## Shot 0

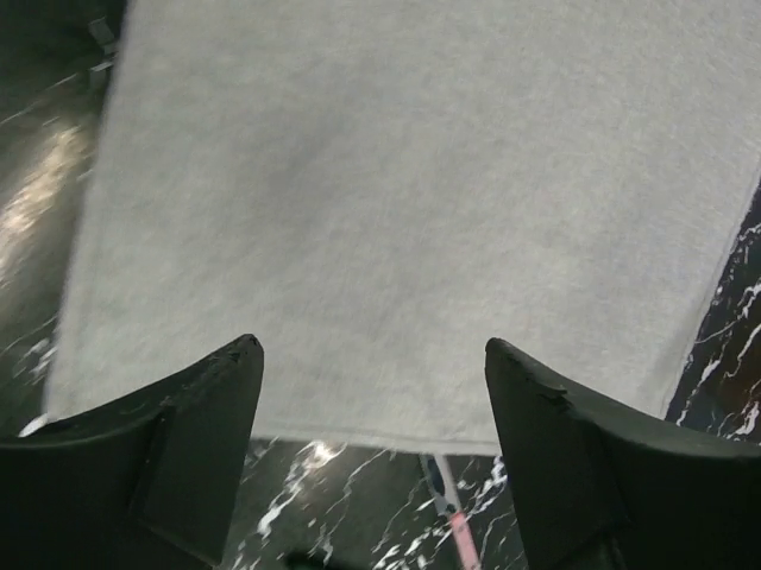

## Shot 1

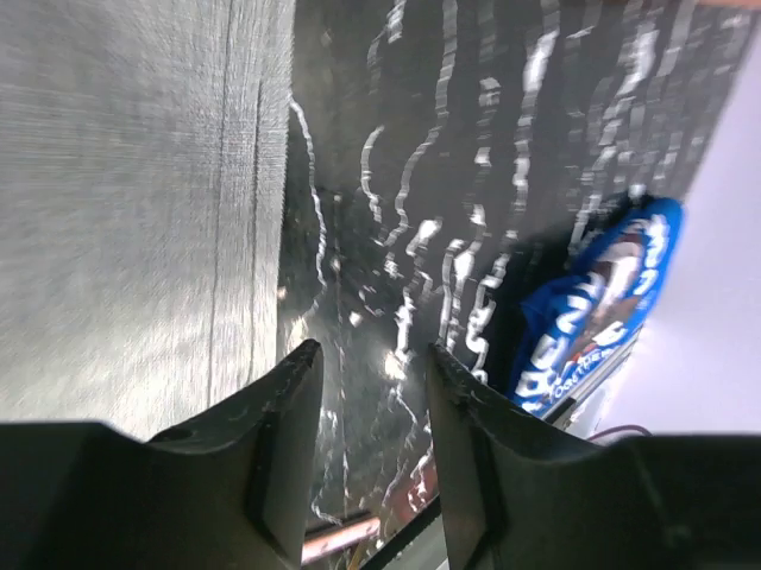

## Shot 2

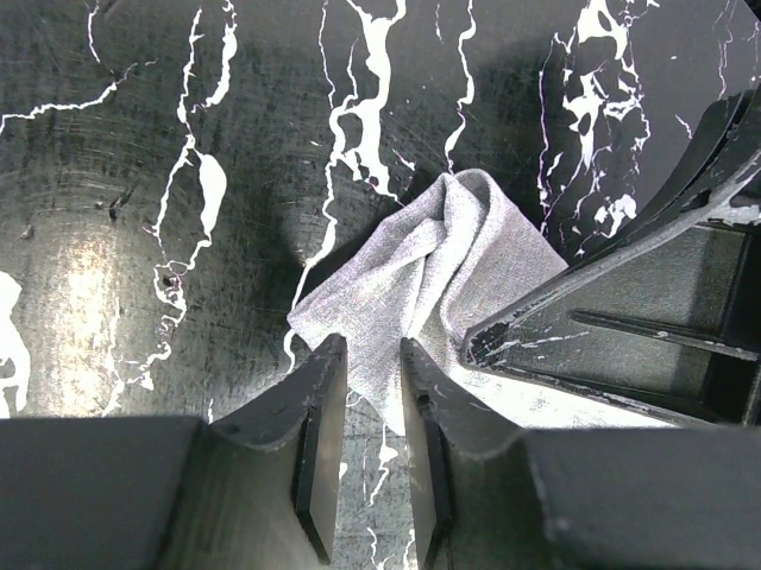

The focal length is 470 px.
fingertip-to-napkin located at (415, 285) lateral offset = Right 0.014 m
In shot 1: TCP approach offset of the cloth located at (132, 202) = 0.017 m
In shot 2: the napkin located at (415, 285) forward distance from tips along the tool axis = 0.028 m
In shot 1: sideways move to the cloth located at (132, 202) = Left 0.066 m
